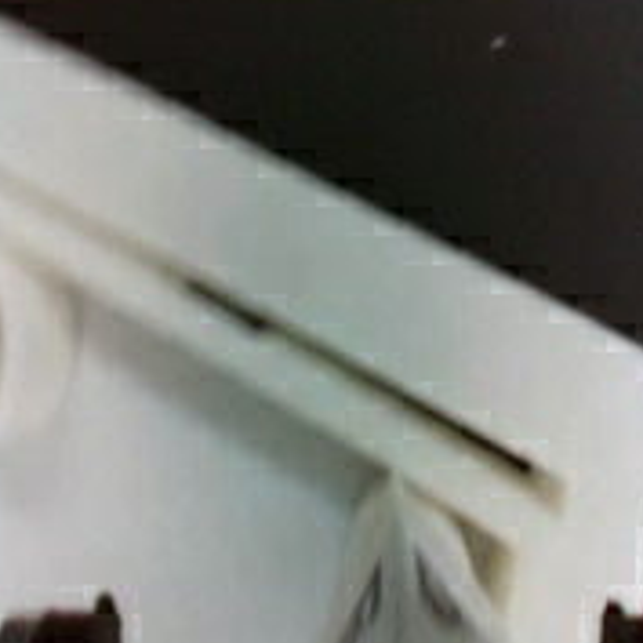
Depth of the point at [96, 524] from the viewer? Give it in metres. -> 0.162 m
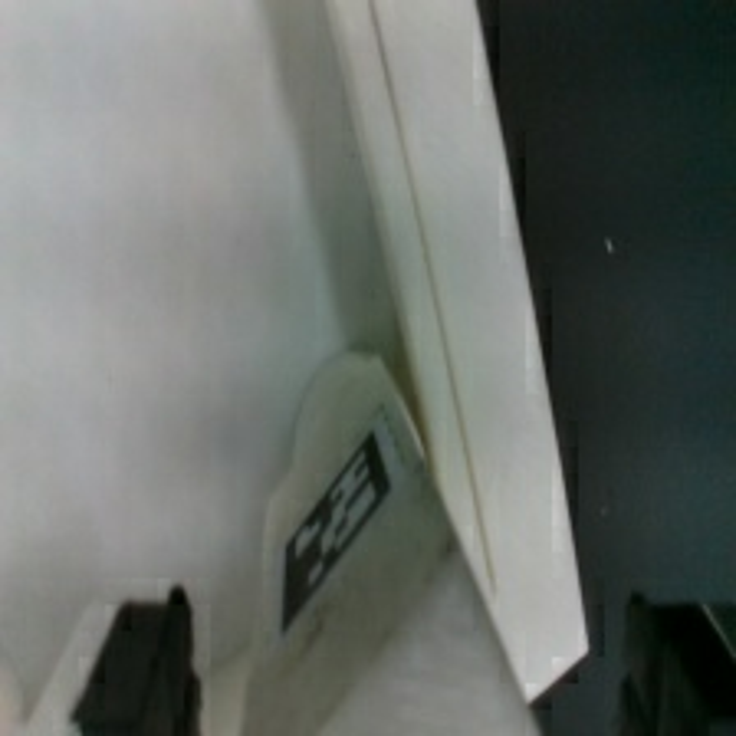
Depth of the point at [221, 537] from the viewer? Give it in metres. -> 0.147 m
